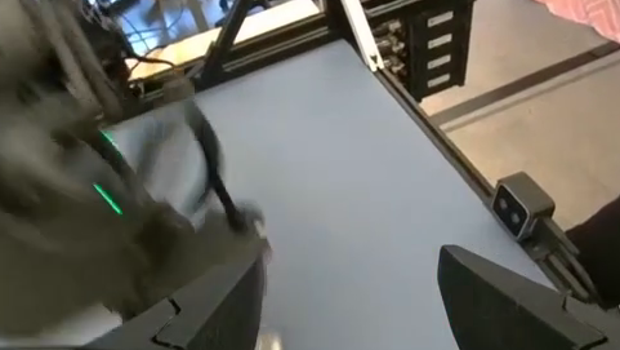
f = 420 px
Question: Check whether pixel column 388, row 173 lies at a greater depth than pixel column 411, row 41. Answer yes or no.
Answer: No.

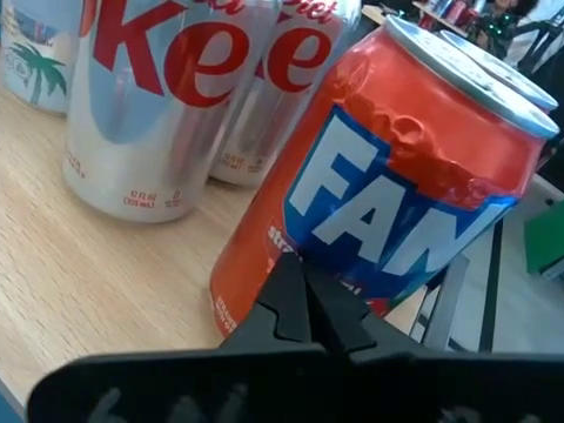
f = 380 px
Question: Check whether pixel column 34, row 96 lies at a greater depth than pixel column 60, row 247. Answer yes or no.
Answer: Yes.

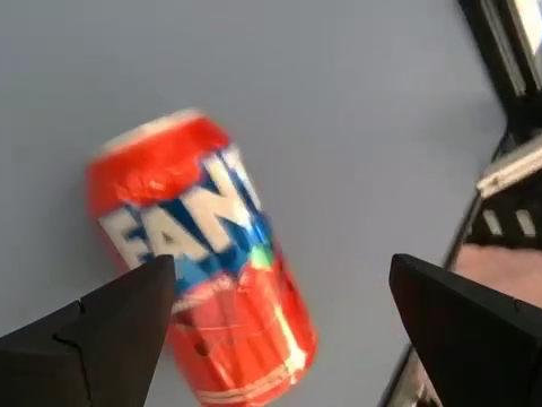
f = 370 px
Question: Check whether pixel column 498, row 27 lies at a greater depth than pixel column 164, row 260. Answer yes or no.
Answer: Yes.

